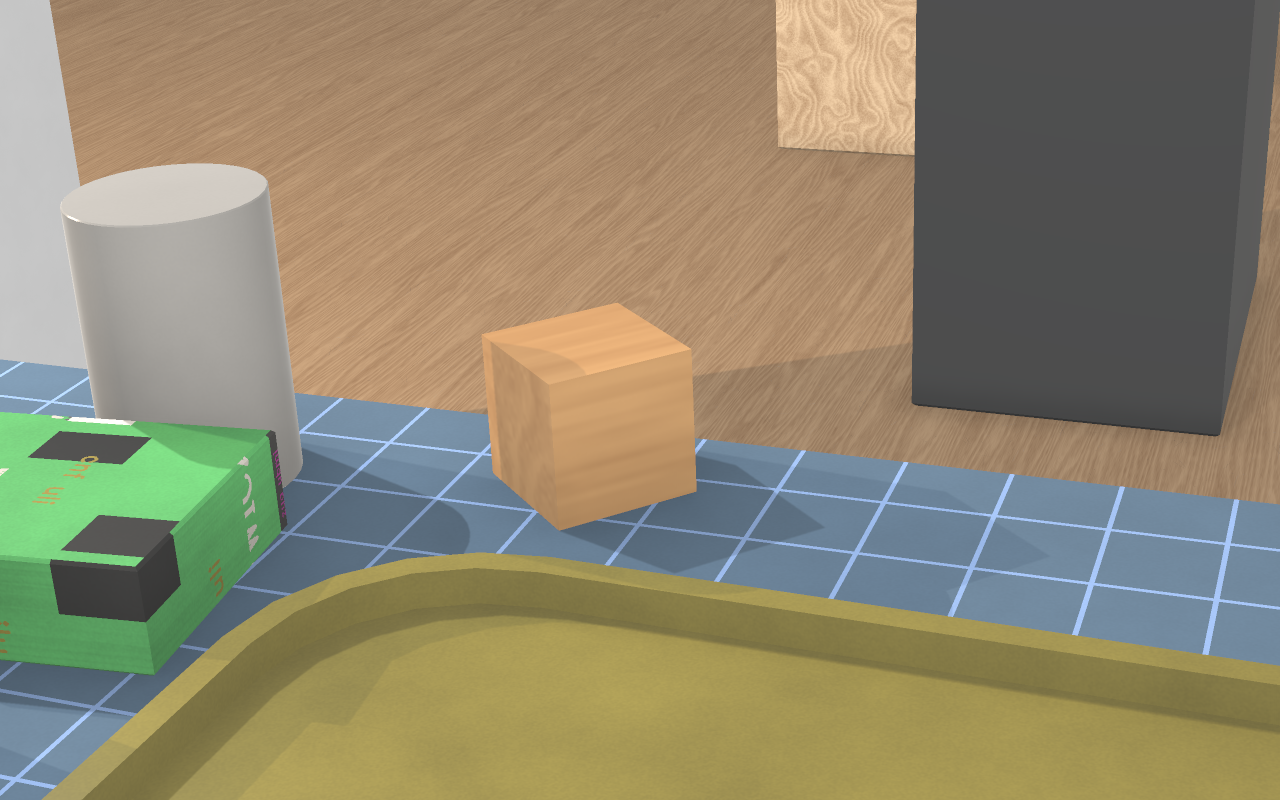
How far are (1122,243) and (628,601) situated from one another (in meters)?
1.555

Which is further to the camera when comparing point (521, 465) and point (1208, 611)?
point (521, 465)

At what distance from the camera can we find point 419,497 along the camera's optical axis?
0.507 m

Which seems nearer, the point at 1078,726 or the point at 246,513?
the point at 1078,726

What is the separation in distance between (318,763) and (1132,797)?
15.8 centimetres

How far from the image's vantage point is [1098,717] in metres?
0.395

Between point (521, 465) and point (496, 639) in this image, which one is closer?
point (496, 639)

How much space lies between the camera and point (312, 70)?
137.86 inches

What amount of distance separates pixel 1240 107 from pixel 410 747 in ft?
5.180

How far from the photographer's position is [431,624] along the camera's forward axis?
0.441 metres

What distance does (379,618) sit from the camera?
0.445m

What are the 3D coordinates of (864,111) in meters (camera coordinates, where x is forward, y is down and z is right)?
(2.857, -0.419, 0.326)

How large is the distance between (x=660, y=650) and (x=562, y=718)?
0.033 meters

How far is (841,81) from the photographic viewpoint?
9.355ft

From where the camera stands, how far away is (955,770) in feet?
1.249

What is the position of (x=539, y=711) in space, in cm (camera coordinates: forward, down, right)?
(40.6, 6.4, -2.1)

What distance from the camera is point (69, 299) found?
72.14 inches
